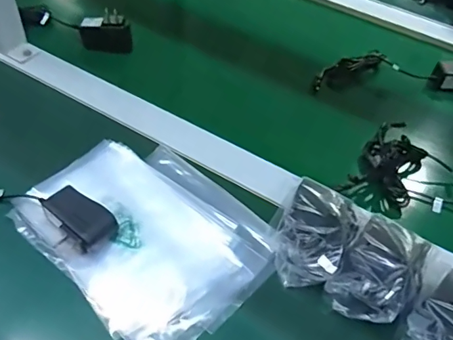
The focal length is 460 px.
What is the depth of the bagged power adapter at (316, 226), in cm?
45.7
